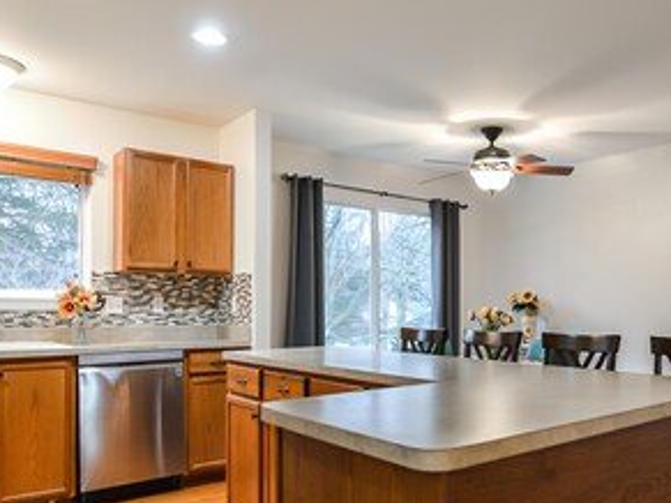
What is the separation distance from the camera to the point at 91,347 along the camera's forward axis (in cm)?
412

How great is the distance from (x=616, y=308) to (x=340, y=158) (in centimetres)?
288

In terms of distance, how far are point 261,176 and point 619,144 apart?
9.47 ft

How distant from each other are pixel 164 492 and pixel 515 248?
4010 millimetres

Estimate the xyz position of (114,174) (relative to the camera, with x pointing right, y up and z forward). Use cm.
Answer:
(-143, 48, 482)

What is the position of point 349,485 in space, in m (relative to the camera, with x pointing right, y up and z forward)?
(0.03, -0.46, 1.21)

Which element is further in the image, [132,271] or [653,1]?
[132,271]

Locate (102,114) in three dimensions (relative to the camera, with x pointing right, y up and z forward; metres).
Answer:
(-1.50, 0.88, 4.89)

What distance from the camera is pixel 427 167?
651 centimetres

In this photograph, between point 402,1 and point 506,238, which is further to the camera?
point 506,238

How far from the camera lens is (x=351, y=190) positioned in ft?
20.0

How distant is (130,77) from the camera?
4.27 metres

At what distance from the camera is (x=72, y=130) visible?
4.77m

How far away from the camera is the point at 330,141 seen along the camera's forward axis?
5638mm

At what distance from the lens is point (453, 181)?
6760 millimetres

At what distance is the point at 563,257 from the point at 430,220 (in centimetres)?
145

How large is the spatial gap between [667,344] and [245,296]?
3.05 meters

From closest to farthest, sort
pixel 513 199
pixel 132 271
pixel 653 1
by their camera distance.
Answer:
pixel 653 1
pixel 132 271
pixel 513 199

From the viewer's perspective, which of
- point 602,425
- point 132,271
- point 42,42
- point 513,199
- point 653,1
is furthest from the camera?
point 513,199

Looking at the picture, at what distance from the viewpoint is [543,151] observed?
5.47 meters

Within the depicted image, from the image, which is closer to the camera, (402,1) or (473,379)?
(473,379)

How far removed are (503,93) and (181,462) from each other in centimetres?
313

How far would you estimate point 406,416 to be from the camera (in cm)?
133
